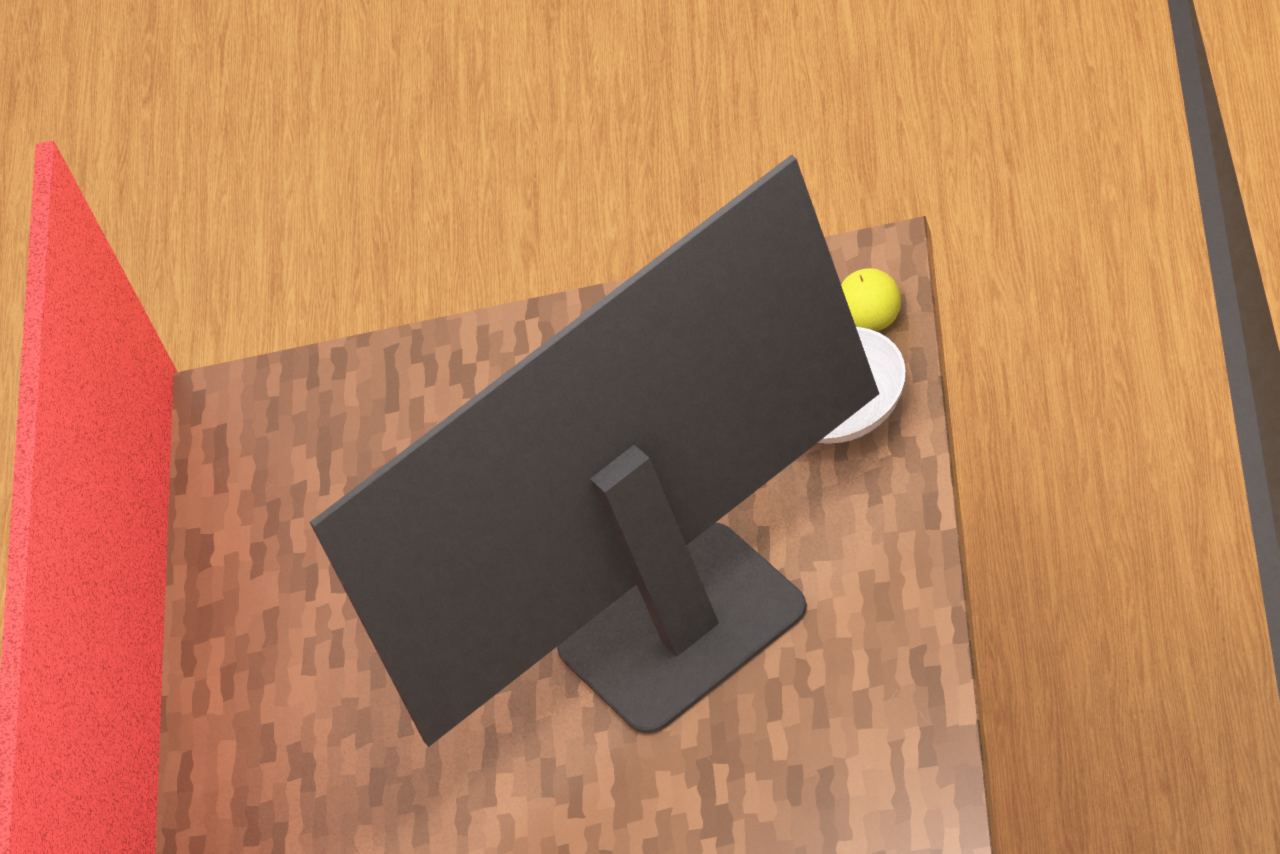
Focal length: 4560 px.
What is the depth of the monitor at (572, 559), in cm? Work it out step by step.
Actual size ≈ 57.8 cm
Endpoints: (398, 692), (860, 340)
Size in pixels = √((860 − 398)² + (692 − 340)²) = 581 px
Depth = focal length × actual size ÷ size in pixels = 4560 × 57.8 ÷ 581 = 453.6 cm
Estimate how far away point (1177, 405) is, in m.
5.647
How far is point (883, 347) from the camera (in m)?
4.700
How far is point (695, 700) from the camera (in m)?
4.510
